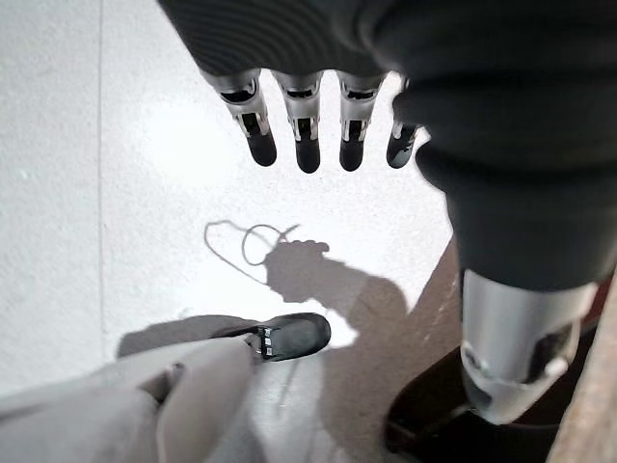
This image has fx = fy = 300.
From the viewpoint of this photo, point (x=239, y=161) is 54 centimeters away.
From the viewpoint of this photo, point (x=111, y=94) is 52 centimeters away.
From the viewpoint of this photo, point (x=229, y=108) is 13 centimeters away.
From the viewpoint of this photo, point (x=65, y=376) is 44 centimeters away.
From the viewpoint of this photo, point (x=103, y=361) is 45 centimeters away.
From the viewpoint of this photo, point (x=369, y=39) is 6 centimeters away.
